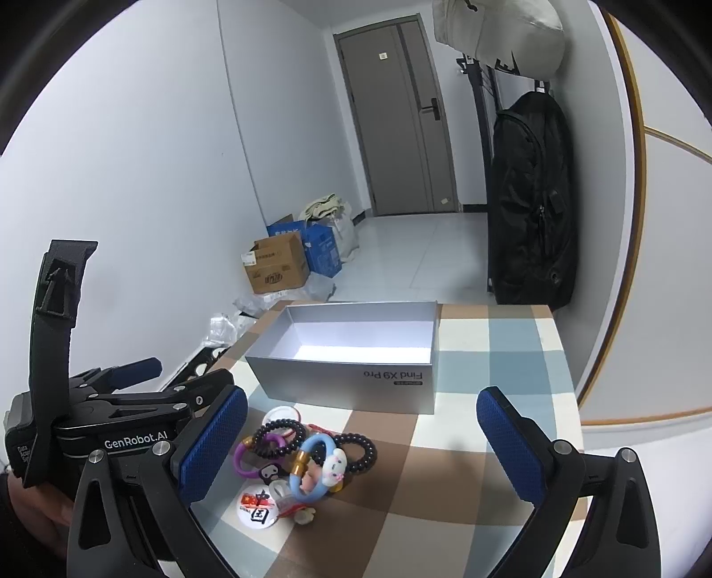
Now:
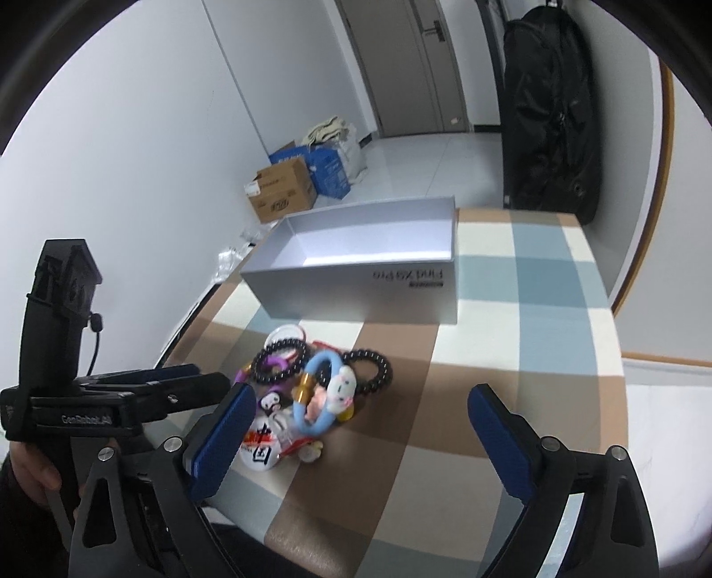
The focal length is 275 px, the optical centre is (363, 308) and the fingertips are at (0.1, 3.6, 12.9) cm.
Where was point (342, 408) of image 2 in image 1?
[335, 482]
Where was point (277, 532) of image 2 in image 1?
out of view
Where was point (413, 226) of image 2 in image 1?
[399, 326]
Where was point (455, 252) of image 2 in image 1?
[435, 351]
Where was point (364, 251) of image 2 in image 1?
[355, 344]
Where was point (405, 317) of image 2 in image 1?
[389, 408]
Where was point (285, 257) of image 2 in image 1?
[284, 345]
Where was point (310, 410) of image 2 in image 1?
[305, 481]
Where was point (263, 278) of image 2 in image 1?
[264, 363]
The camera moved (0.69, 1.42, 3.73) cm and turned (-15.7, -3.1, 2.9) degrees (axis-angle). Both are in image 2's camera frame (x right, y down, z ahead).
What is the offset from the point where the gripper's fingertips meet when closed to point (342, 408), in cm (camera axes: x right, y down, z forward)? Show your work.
Same point in image 1: (335, 482)
Lens distortion: too large to triangulate
Depth ≈ 15.1 cm
Right of the camera ≈ -1.2 cm
Down from the camera ≈ 5.7 cm
Offset = (right, down, depth) - fingertips = (-1.2, 5.7, 15.1) - (0.1, 3.6, 12.9) = (-1.3, 2.1, 2.2) cm
Between the fingers? no
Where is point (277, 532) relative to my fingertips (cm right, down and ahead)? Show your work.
Same point in image 1: out of view, so can't triangulate
Depth ≈ 12.6 cm
Right of the camera ≈ -5.6 cm
Down from the camera ≈ 14.4 cm
Offset = (right, down, depth) - fingertips = (-5.6, 14.4, 12.6) - (0.1, 3.6, 12.9) = (-5.7, 10.8, -0.3) cm
Between the fingers? no
